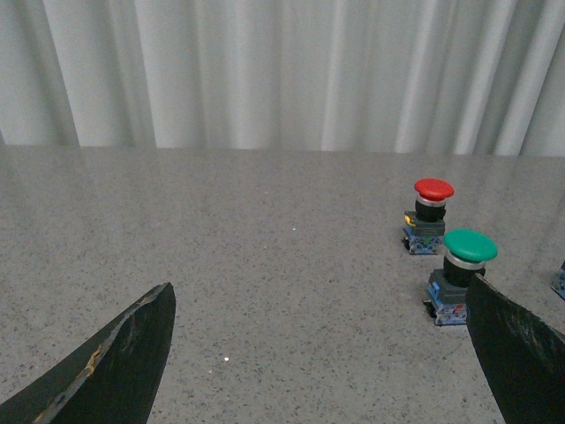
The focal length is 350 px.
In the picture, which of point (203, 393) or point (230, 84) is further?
point (230, 84)

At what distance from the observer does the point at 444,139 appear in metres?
0.674

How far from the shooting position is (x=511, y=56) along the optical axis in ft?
1.972

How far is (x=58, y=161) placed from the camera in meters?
0.618

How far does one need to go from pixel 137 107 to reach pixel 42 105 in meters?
0.178

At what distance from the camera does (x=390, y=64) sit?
0.612 metres

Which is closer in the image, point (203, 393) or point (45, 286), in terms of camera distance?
point (203, 393)

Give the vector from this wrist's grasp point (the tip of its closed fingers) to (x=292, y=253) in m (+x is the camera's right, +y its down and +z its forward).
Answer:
(0.001, 0.020, 0.276)

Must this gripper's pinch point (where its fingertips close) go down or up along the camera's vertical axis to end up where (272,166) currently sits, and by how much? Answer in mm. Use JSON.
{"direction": "up", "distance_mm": 105}

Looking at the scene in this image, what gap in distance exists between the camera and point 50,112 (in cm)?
67.1

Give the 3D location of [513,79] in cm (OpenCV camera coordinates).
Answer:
(40.9, -24.5, 61.8)

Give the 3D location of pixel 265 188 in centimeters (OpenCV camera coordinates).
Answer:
(-2.5, -4.2, 52.1)

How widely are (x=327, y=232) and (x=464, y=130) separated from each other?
412 millimetres

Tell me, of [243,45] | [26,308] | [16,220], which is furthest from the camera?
[243,45]

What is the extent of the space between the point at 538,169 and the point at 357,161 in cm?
31.4

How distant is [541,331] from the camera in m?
0.076

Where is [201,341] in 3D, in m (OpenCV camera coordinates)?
(-0.062, 0.096, 0.272)

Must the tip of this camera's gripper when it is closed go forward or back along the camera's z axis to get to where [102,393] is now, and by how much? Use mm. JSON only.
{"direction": "back", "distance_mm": 36}

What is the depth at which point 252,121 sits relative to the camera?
0.650 m

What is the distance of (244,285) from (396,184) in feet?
1.059

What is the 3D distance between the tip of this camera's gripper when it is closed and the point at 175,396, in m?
0.183

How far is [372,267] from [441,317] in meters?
0.086

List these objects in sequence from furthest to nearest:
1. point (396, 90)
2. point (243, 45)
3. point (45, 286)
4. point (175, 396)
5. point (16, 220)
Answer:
point (396, 90)
point (243, 45)
point (16, 220)
point (45, 286)
point (175, 396)

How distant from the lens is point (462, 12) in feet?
1.877

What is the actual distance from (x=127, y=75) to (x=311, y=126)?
34.6 cm

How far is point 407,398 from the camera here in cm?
23.3

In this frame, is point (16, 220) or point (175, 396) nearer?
point (175, 396)
